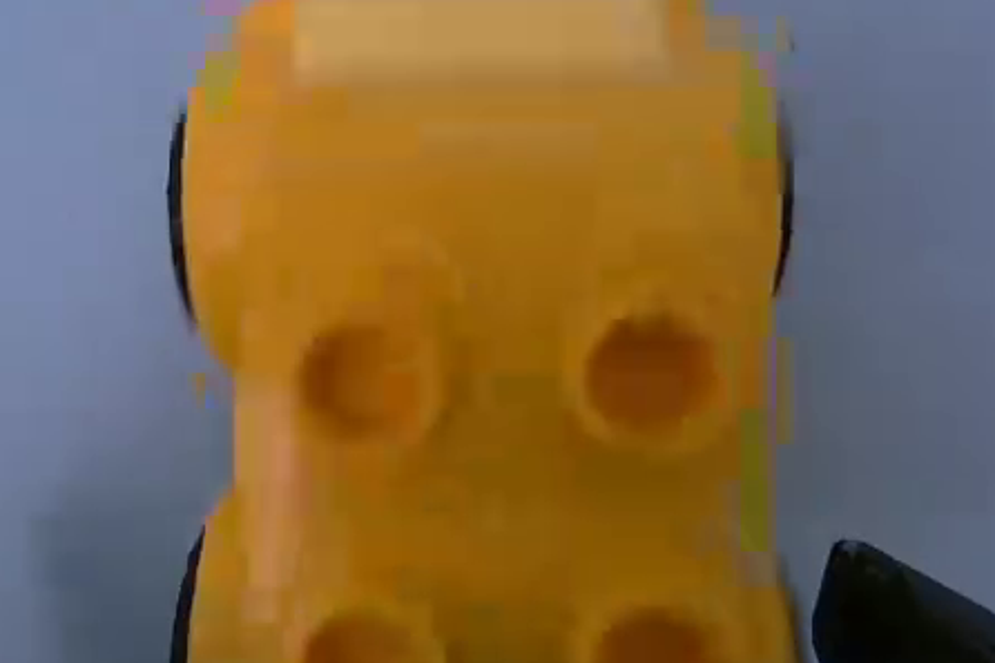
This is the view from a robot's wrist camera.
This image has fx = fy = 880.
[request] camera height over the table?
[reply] Approximately 11.6 centimeters
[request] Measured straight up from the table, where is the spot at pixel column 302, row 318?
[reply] Approximately 5.0 centimeters
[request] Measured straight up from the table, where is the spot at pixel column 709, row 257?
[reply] Approximately 4.9 centimeters
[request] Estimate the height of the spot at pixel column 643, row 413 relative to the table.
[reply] Approximately 4.9 centimeters
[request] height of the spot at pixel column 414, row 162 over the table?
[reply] Approximately 4.9 centimeters
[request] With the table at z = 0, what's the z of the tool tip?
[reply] Approximately 2.0 centimeters
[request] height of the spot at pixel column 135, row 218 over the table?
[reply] Approximately 0.0 centimeters
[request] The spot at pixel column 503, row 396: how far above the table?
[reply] Approximately 4.9 centimeters
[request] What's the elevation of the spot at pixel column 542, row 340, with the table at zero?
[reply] Approximately 4.9 centimeters
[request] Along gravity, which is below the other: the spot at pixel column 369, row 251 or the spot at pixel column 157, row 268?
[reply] The spot at pixel column 157, row 268
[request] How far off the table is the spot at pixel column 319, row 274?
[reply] Approximately 5.0 centimeters
